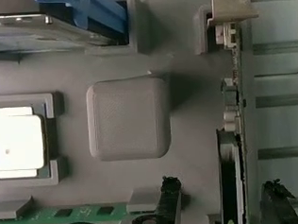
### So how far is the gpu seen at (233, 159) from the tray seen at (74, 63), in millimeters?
It's about 141 mm.

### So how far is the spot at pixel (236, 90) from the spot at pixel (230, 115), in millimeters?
It's about 14 mm.

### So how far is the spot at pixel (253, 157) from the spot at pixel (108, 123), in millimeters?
It's about 168 mm.

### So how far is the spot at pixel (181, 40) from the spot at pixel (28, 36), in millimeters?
It's about 125 mm.

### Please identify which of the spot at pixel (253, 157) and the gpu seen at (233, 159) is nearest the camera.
Closer: the gpu seen at (233, 159)

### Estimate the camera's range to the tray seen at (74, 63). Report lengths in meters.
It's roughly 0.279 m from the lens.

